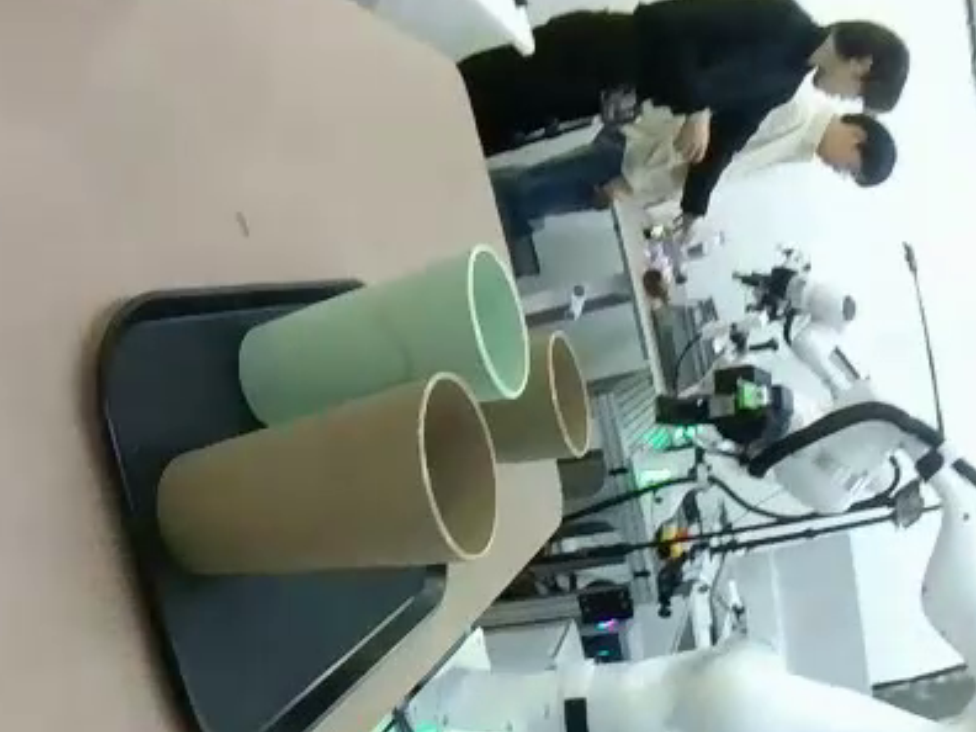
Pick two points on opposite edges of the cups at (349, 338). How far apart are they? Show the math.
Physical span ≈ 16.8 cm
Endpoints: (239, 350), (524, 321)
Span in the image = sqrt((524 - 239)^2 + (350 - 321)^2) = 286 px
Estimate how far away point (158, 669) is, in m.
0.419
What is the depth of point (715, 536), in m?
2.472
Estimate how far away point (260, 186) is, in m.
0.570
